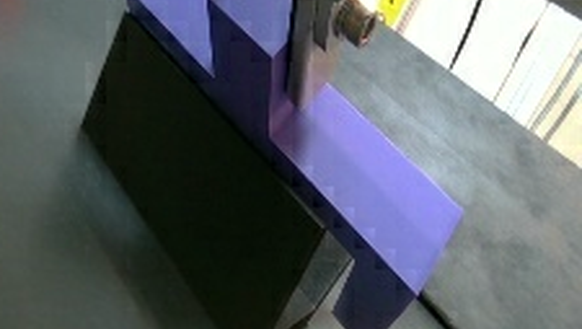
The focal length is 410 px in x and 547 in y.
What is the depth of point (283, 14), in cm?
13.3
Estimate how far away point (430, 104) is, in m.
0.421
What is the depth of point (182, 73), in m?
0.170
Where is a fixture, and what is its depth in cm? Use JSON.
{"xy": [190, 208], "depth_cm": 16.2}
